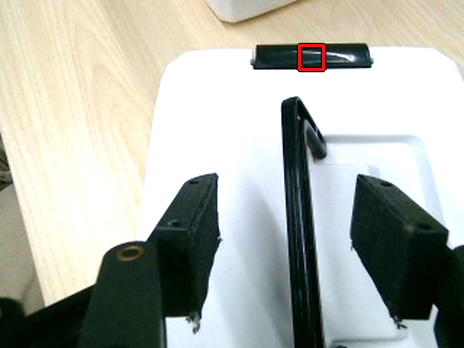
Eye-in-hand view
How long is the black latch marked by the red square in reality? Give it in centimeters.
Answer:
6.7
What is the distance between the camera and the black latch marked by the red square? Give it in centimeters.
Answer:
17.9
